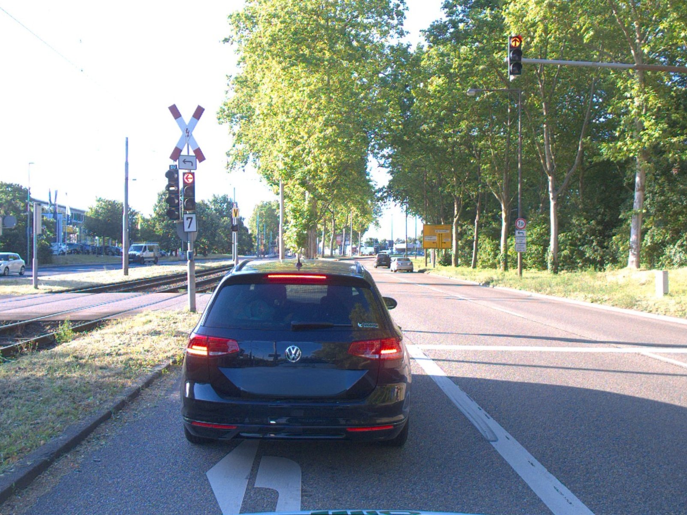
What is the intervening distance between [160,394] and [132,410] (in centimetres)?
78

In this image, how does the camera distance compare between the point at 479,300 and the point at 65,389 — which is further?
the point at 479,300

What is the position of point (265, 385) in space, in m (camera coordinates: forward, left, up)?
(4.76, 0.53, -0.84)

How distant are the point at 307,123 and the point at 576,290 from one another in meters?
15.3

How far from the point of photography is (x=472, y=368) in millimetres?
9467

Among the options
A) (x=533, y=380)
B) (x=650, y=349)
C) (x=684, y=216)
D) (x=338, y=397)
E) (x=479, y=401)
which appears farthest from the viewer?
(x=684, y=216)

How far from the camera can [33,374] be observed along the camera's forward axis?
25.5 feet

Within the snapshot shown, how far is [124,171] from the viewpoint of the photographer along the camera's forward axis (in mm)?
42214

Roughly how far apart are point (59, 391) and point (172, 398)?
112 centimetres

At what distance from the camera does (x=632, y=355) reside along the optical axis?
11.1 m

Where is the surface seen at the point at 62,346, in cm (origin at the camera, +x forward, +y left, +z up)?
(1052, 430, -129)

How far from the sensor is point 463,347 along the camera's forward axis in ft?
38.0

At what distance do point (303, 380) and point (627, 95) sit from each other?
29998mm

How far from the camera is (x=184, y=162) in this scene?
1523 cm

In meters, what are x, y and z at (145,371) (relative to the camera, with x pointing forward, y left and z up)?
(8.19, 2.35, -1.29)

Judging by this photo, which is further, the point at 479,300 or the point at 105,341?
the point at 479,300

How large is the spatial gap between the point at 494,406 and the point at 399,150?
2516 inches

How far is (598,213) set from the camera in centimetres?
5118

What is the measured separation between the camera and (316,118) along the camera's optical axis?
125 feet

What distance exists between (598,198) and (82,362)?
47795mm

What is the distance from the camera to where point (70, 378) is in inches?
297

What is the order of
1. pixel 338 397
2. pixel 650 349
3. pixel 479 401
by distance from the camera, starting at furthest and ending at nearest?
1. pixel 650 349
2. pixel 479 401
3. pixel 338 397

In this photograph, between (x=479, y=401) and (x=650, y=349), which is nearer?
(x=479, y=401)
